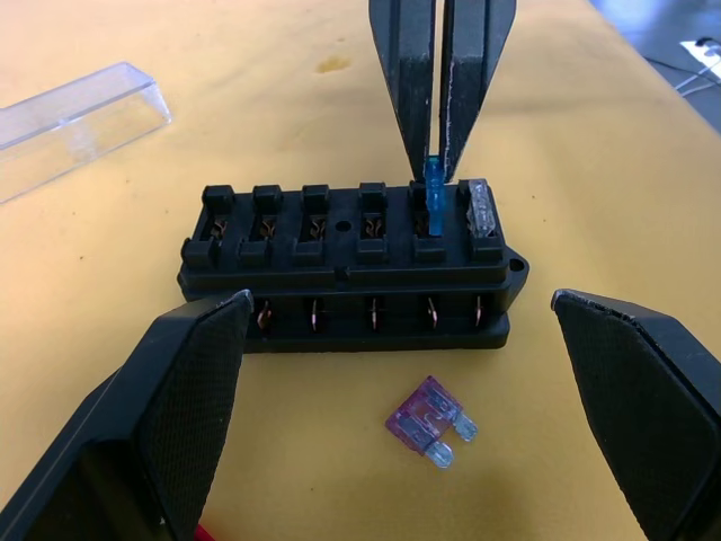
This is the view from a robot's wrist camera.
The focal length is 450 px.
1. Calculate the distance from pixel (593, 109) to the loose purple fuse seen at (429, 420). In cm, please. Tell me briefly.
16.7 cm or so.
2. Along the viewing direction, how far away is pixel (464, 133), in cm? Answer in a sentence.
The depth is 11.3 cm.
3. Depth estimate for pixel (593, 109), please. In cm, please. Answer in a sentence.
I'd say 20.3 cm.
